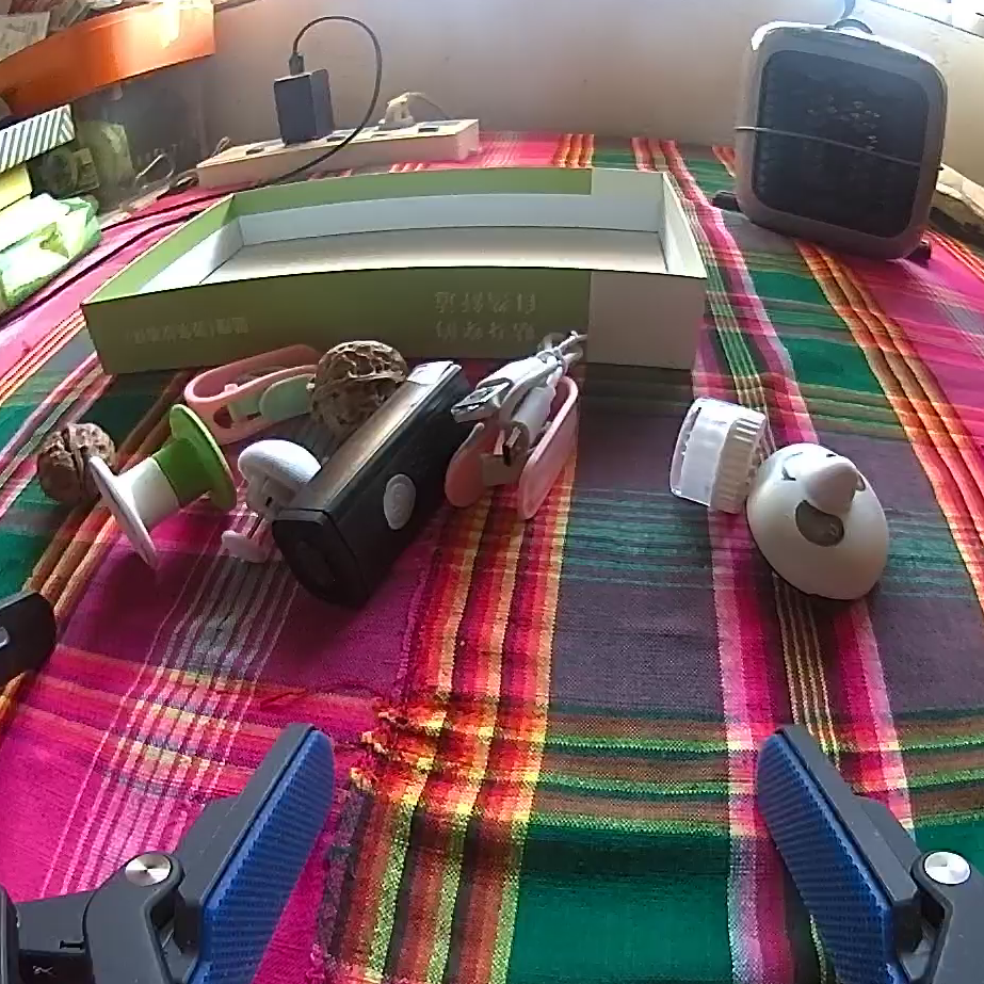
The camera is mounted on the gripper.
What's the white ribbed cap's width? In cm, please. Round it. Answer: 2 centimetres
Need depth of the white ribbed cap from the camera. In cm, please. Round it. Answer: 15 centimetres
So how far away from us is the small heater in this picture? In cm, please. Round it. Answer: 27 centimetres
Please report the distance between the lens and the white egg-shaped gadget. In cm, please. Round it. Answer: 14 centimetres
